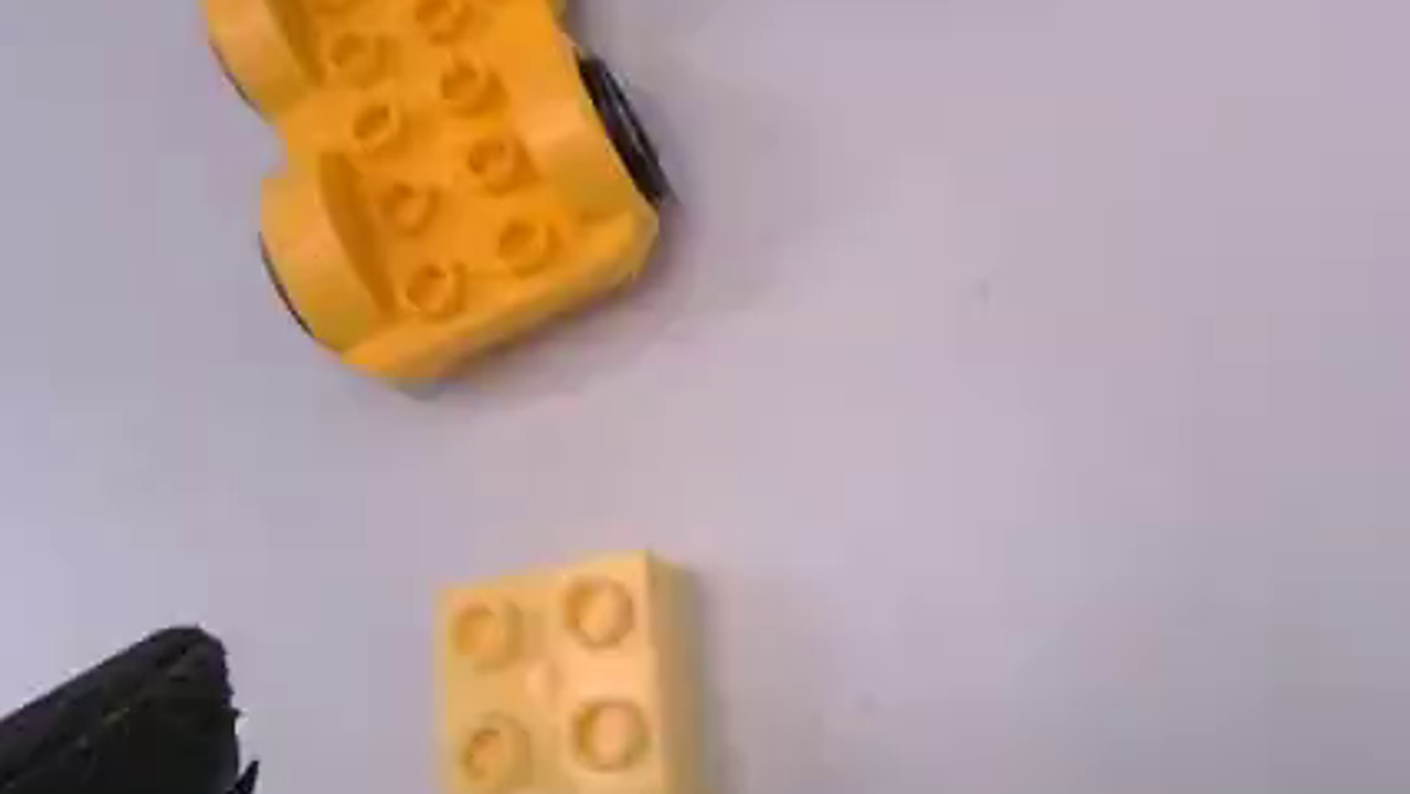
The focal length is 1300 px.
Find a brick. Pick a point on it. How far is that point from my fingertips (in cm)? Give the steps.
Where the fingertips would meet: at (857, 696), depth ~ 9.5 cm
Brick: at (577, 742), depth ~ 16.8 cm
Ahead = object depth - fingertip depth = 16.8 - 9.5 = 7.3 cm
Right of the fingertips ~ -3.6 cm
Down from the fingertips ~ 3.3 cm
Total distance = sqrt(ahead**2 + right**2 + down**2) = sqrt(7.3**2 + (-3.6)**2 + 3.3**2) = 8.8 cm
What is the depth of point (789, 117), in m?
0.22
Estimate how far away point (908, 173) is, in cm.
21.5
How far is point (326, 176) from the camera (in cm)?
19.8
